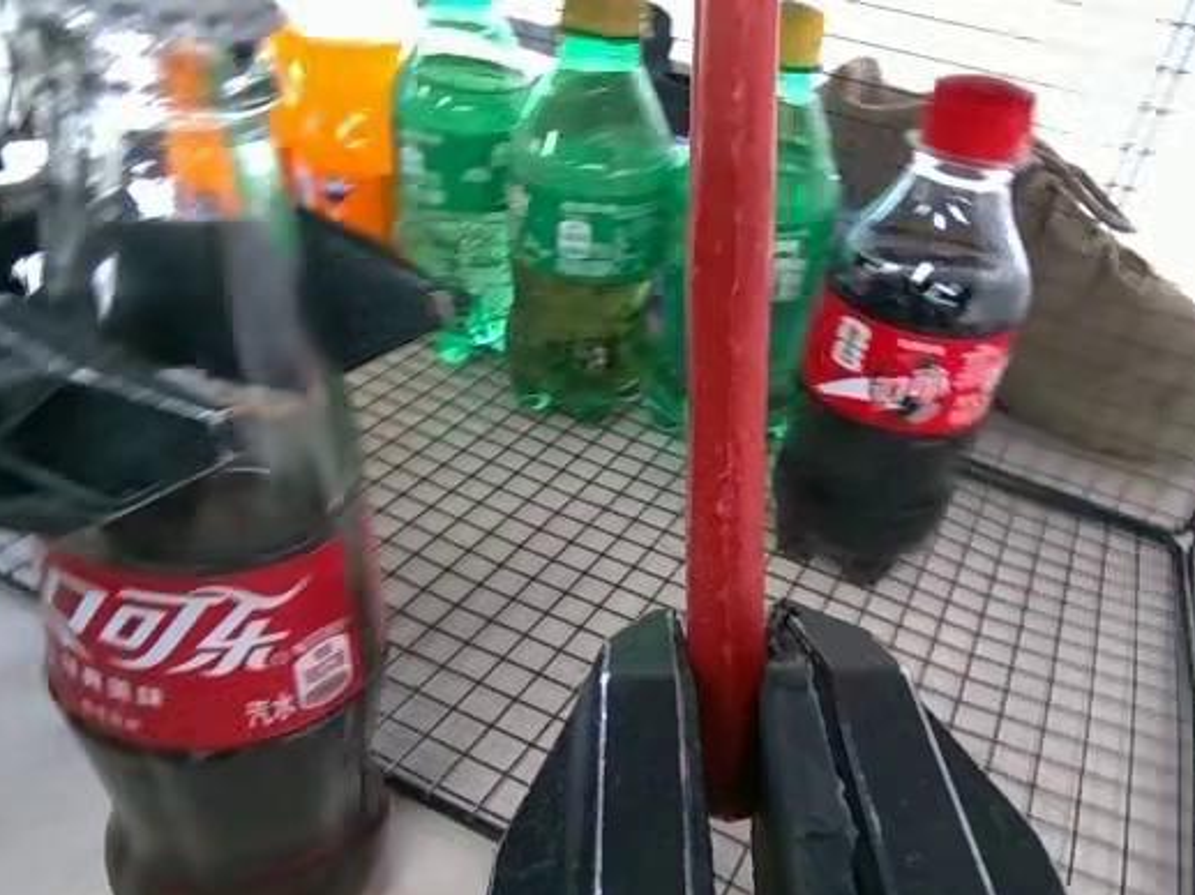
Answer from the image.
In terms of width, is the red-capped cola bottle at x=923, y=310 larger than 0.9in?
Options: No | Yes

Yes

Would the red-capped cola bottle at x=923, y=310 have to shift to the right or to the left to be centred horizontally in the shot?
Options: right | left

left

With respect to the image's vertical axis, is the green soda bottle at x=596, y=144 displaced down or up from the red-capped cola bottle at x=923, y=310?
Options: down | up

up

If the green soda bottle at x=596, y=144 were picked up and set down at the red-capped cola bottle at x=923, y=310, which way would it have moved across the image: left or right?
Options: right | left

right

